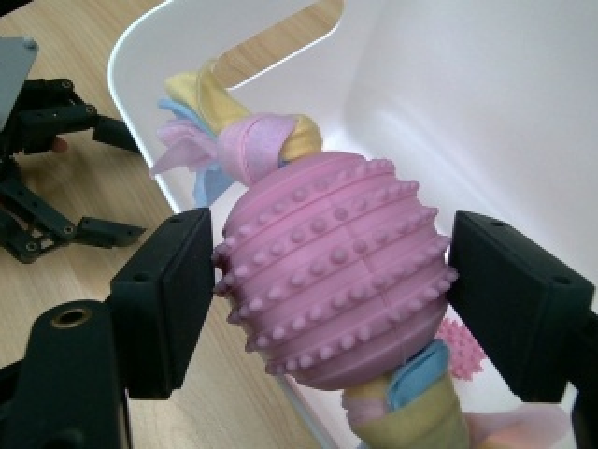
> From the camera, how far is the spot at pixel [365, 416], in cm? Reply in plain English.
That's 8.6cm.
> What is the distance between the camera and the spot at pixel [438, 156], in cm? Reply in plain English.
28.6cm.
> How far is the spot at pixel [200, 418] to the spot at pixel [365, 416], in cm? Reply in plain English.
approx 18.7cm
> Need depth of the spot at pixel [223, 285] from the camera. Give it in cm. Reply in plain English.
I'd say 9.1cm.
> Estimate the distance that separates the spot at pixel [236, 42] and the spot at pixel [223, 285]. Give it in cm. Reply in plain English.
Around 15.1cm, point to point.
> How far away from the viewer does the spot at pixel [355, 318] sit, in cm? Reply in plain English.
8.1cm.
> Has the spot at pixel [200, 418] got more than 12cm of space between it and the camera? (Y/N)
Y
